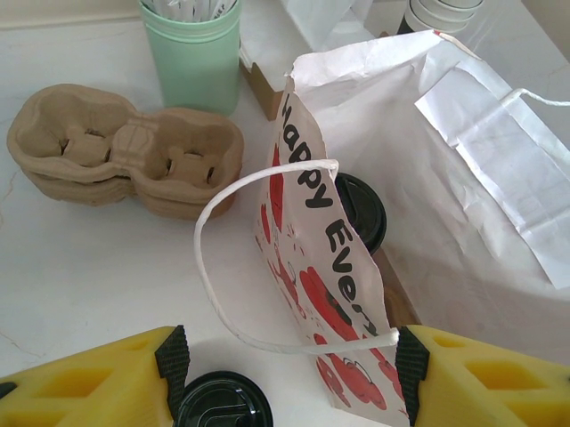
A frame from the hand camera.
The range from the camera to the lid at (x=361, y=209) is 0.308 m.
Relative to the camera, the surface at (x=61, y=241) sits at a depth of 0.384 m.
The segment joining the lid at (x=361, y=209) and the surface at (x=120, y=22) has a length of 0.486 m.
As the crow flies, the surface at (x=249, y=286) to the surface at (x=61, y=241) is 0.215 m.
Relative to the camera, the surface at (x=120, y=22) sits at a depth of 0.532 m.
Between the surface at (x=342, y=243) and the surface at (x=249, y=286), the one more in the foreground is the surface at (x=342, y=243).
